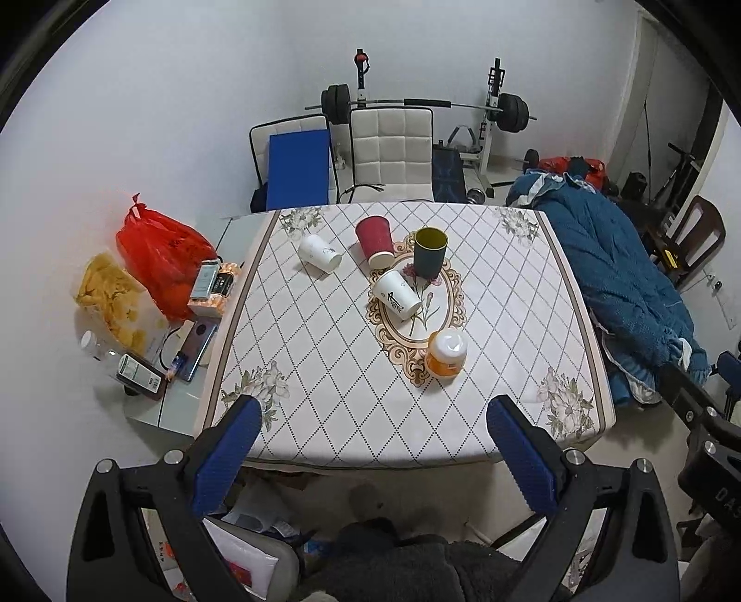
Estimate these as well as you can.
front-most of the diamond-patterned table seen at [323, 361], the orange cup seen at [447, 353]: the orange cup
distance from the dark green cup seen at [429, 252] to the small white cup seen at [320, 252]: 25 centimeters
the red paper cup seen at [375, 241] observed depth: 64 centimeters
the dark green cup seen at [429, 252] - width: 7 centimeters
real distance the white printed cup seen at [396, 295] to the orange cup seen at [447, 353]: 17 centimeters
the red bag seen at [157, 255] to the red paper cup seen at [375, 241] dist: 55 centimeters
